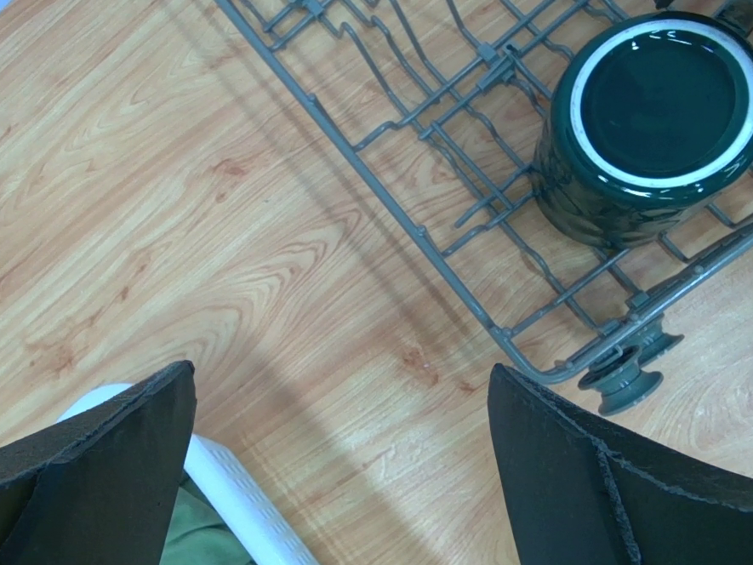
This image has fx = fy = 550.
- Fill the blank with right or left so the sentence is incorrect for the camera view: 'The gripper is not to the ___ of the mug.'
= left
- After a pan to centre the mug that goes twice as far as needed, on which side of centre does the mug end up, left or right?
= left
